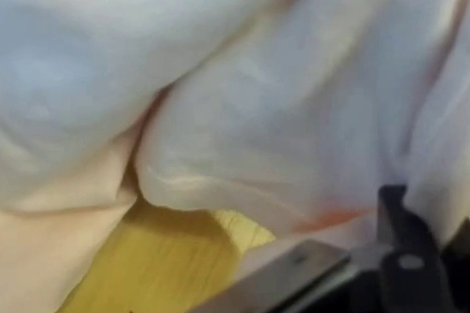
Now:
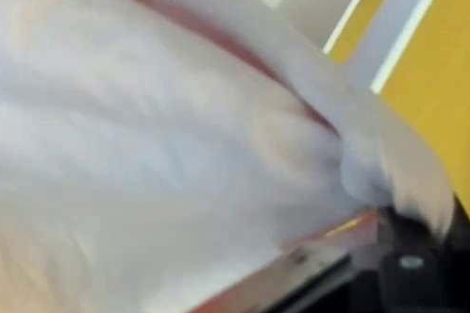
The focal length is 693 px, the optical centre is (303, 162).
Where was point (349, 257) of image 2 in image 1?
on the gripper
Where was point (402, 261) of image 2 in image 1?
on the gripper
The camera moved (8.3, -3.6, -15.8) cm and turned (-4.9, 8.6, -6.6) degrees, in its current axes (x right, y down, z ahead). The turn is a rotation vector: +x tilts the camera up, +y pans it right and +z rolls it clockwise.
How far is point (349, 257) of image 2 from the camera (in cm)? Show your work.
Same point in image 1: it moves with the camera, so can't triangulate
Estimated depth: about 12.9 cm
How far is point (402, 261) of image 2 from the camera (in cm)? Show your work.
Same point in image 1: it moves with the camera, so can't triangulate
Estimated depth: about 12.3 cm
